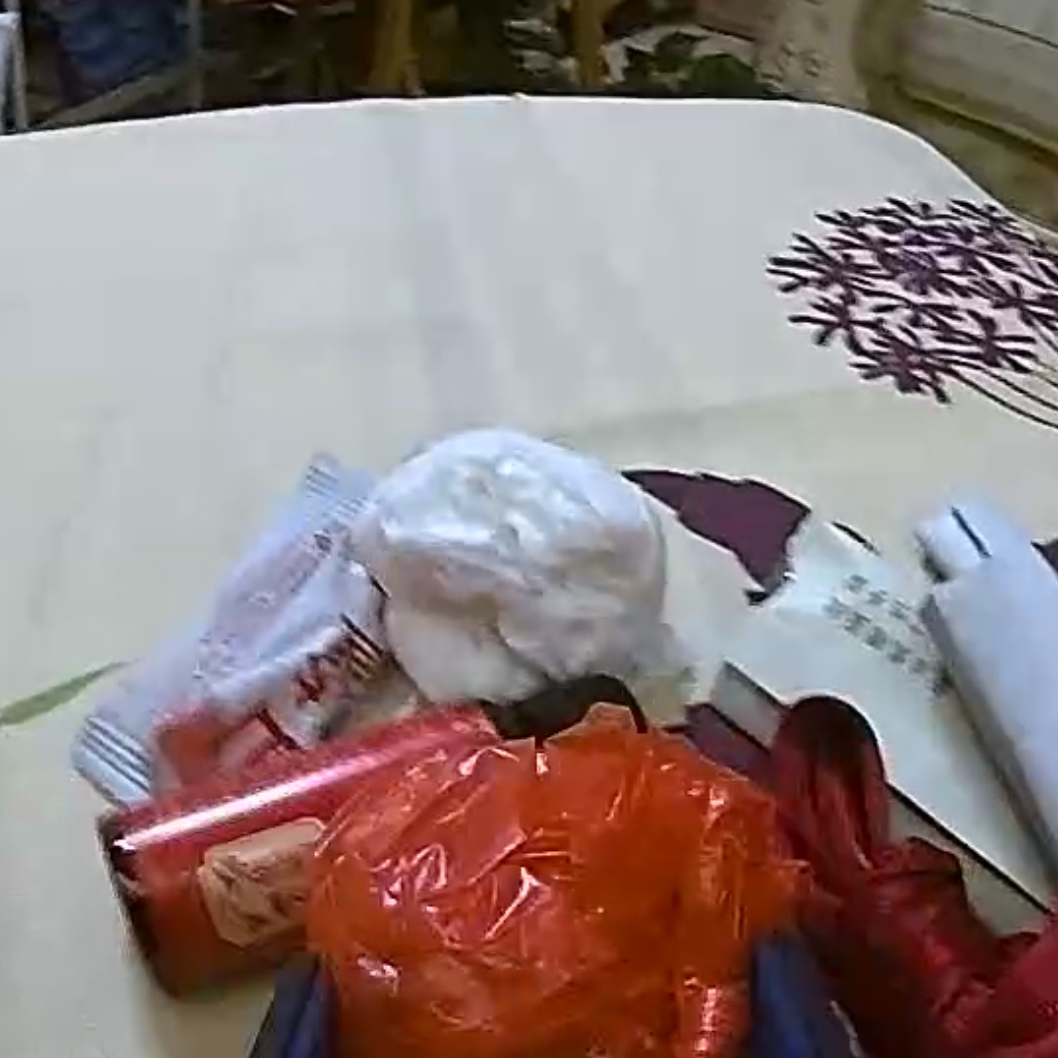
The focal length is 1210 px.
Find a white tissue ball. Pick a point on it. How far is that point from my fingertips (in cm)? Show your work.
Where the fingertips would meet: pixel (539, 1000), depth ≈ 13.1 cm
White tissue ball: pixel (522, 567), depth ≈ 15.4 cm
Ahead = object depth - fingertip depth = 15.4 - 13.1 = 2.3 cm
Right of the fingertips ≈ -0.2 cm
Down from the fingertips ≈ -5.0 cm
Distance = √(ahead² + right² + down²) = √(2.3² + (-0.2)² + (-5.0)²) = 5.5 cm
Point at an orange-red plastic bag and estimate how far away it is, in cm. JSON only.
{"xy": [531, 923], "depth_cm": 10.8}
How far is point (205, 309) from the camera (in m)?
0.26
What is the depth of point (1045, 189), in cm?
135.6
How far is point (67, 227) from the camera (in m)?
0.29
